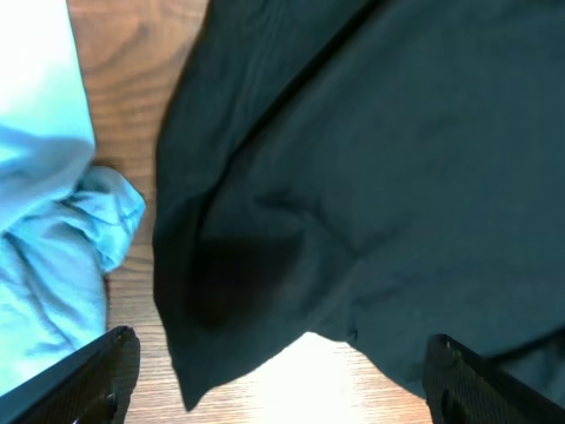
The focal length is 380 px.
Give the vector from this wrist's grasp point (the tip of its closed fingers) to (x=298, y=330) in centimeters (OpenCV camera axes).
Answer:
(1.0, 4.0, 14.2)

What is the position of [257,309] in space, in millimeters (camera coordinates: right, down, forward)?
(-15, 58, 228)

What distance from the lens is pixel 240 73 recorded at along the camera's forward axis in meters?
0.21

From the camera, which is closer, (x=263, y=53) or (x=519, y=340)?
(x=263, y=53)

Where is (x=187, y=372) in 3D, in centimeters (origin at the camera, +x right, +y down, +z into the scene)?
(-5.5, 9.4, 22.3)

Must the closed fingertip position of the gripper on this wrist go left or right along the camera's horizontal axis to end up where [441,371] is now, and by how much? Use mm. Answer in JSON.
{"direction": "right", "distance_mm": 37}

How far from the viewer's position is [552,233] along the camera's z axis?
27.0 cm

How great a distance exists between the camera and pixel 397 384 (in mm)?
290

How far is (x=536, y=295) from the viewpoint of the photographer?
284 millimetres

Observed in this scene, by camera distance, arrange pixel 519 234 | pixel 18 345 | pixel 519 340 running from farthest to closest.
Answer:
1. pixel 519 340
2. pixel 519 234
3. pixel 18 345

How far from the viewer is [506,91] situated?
0.771 feet

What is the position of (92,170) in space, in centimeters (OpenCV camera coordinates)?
(-10.3, -2.3, 20.6)

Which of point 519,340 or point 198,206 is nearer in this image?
point 198,206

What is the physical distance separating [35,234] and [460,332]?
28.5 centimetres

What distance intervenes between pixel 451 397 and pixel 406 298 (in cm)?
19.4

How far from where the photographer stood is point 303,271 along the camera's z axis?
0.779 feet

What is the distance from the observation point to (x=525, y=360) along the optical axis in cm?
30.0

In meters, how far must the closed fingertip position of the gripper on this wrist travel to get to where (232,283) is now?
0.14

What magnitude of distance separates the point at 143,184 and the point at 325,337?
0.16 m

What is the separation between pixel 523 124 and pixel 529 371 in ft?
0.65

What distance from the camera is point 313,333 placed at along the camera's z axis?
0.27 meters

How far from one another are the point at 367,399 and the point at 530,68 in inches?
10.00

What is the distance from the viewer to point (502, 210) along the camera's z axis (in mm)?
259

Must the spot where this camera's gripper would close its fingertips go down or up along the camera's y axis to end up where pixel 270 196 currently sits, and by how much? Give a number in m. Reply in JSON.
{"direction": "up", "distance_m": 0.044}

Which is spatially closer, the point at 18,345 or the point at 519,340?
the point at 18,345

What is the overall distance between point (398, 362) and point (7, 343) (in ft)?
0.81

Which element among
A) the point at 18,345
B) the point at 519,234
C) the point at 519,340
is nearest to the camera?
the point at 18,345
